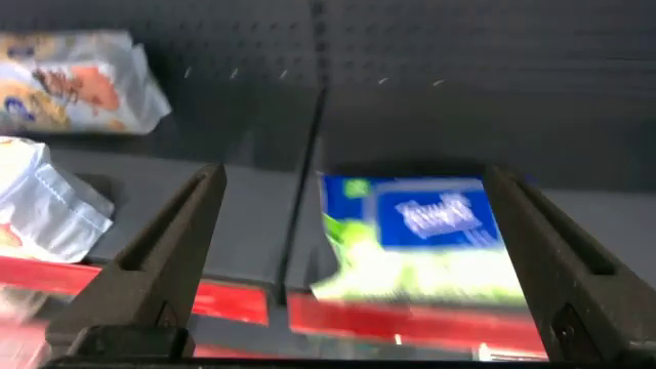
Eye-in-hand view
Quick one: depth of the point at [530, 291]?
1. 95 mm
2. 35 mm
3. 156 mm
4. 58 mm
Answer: 1. 95 mm
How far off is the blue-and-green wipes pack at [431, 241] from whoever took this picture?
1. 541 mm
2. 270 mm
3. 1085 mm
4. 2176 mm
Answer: 2. 270 mm
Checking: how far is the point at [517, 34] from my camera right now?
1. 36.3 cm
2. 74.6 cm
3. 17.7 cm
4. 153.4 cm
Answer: 1. 36.3 cm
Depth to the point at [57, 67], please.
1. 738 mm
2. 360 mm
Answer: 2. 360 mm
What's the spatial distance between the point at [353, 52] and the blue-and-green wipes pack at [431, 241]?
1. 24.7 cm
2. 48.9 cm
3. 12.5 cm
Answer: 1. 24.7 cm
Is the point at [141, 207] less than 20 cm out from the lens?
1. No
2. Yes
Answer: 1. No
